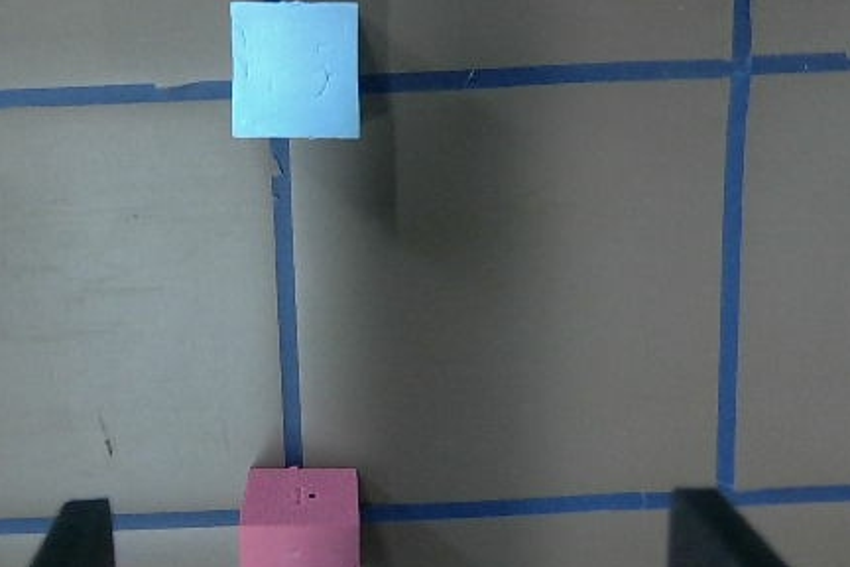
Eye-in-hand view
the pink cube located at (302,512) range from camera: 47.7 cm
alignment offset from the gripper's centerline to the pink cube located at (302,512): Left 1.9 cm, then down 14.7 cm
